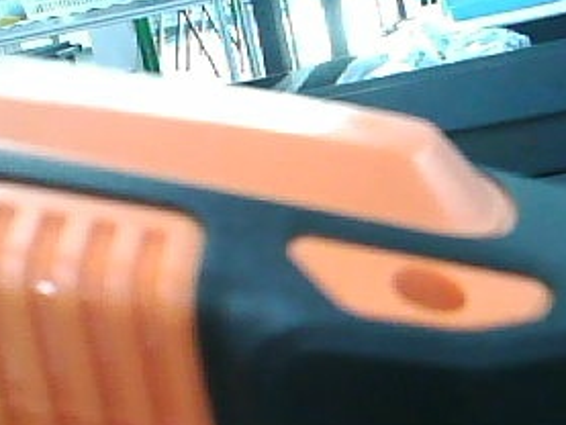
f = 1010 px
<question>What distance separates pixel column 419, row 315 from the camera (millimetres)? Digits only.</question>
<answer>67</answer>
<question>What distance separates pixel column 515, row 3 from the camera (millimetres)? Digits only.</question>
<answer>2034</answer>
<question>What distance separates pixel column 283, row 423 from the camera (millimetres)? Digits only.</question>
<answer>67</answer>
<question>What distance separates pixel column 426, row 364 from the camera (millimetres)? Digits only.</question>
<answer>64</answer>
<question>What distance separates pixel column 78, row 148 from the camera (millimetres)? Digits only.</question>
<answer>78</answer>
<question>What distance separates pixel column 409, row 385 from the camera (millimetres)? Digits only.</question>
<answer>65</answer>
